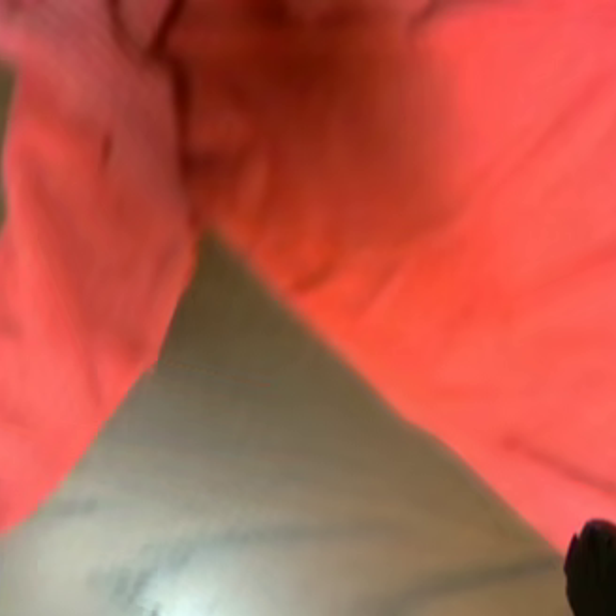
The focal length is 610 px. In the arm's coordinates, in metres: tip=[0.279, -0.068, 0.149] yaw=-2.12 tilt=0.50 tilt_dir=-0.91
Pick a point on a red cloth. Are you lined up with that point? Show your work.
Red cloth: pixel (543, 188)
Going straight down, the gripper lands at: (206, 424)
Offset right in the image: about 0.151 m
Offset up in the image: about 0.106 m
Image right, in the arm's axes = (cos(yaw), sin(yaw)) = (cos(-2.12), sin(-2.12)) = (-0.522, -0.853)
Image up, in the arm's axes = (-sin(yaw), cos(yaw)) = (0.853, -0.522)
Move = offset right * image right + offset up * image up = 0.151 * (-0.522, -0.853) + 0.106 * (0.853, -0.522) = (0.012, -0.184) m
Target = tip + move = (0.279, -0.068) + (0.012, -0.184) = (0.291, -0.252) m
Length of the move = sqrt(0.012^2 + (-0.184)^2) = 0.184 m
Lined up (within 0.02 m)? 0.184 >= 0.02, so no
